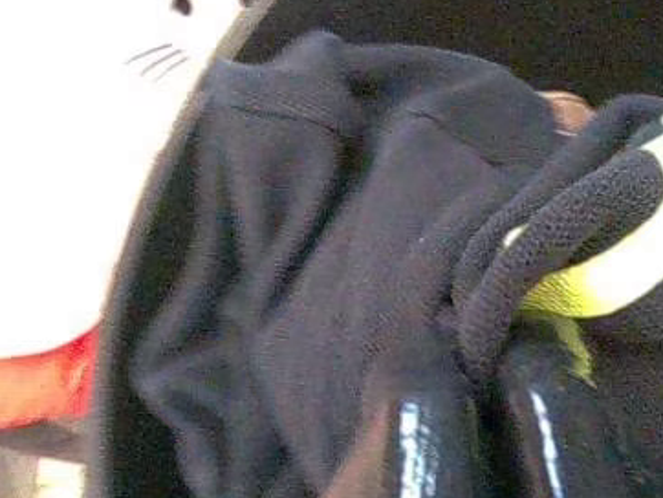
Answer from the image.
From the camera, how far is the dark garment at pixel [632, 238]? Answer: 87 mm.
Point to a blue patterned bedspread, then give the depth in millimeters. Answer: This image doesn't seem to have a blue patterned bedspread in it.
